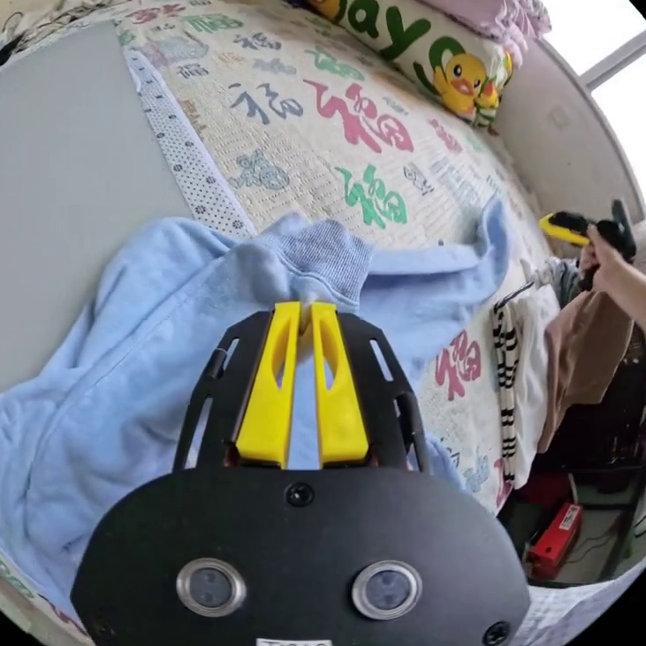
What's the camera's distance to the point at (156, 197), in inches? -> Roughly 8.4 inches.
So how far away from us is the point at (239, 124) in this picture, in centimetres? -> About 27.8 centimetres.
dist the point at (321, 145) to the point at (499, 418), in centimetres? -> approx 61.4 centimetres
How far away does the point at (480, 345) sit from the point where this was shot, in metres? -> The camera is 0.405 metres from the point at (480, 345).
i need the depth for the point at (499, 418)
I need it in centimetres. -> Looks like 42.4 centimetres.
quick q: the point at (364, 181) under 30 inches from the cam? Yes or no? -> yes
